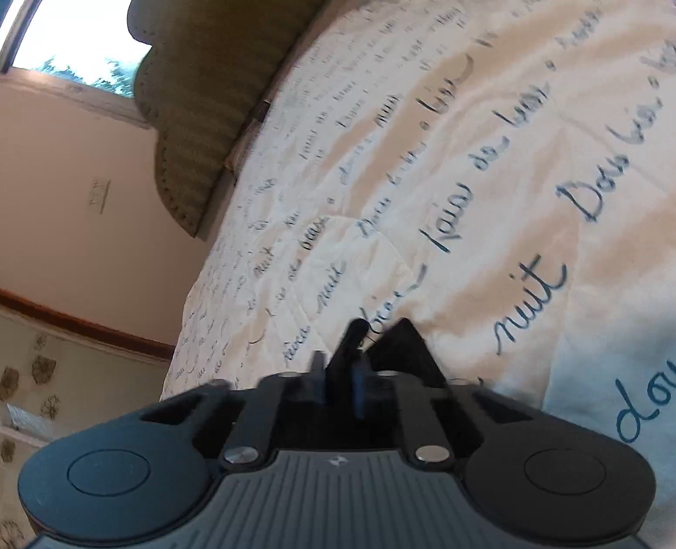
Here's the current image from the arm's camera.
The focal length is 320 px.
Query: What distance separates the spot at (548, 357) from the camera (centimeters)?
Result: About 9.9 centimeters.
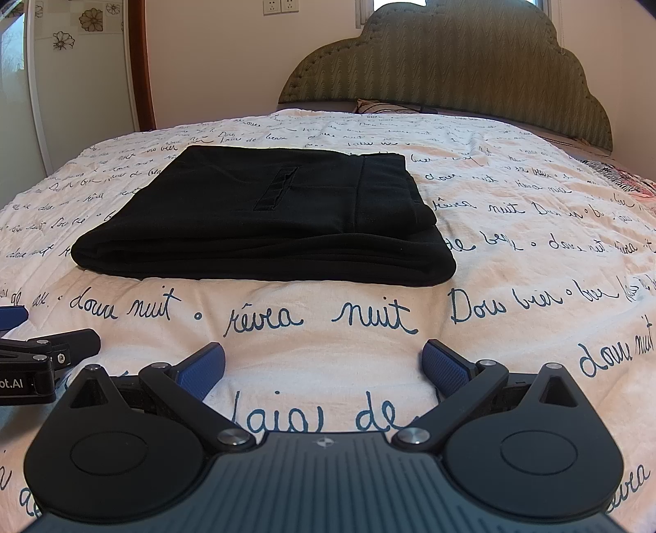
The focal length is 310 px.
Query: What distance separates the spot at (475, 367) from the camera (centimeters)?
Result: About 8.9 centimeters.
